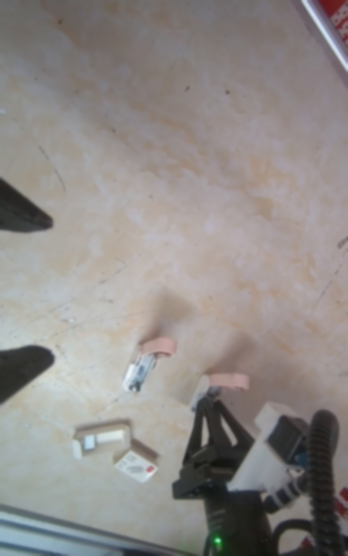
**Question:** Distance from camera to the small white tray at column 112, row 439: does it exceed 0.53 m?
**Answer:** no

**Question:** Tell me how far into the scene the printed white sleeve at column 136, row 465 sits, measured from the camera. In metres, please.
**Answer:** That's 0.320 m.

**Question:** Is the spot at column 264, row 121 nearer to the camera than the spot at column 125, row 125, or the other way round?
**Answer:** It looks like the spot at column 125, row 125 is nearer.

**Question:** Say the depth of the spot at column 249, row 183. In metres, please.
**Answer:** The camera is 0.326 m from the spot at column 249, row 183.

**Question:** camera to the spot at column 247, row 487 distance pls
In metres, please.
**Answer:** Depth: 0.225 m.

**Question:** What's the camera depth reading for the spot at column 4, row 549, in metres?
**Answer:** 0.303 m or so.

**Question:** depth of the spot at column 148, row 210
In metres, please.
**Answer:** Looks like 0.296 m.

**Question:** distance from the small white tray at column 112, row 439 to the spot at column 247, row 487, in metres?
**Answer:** About 0.170 m apart.

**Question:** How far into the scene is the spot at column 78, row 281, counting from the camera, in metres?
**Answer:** Depth: 0.286 m.

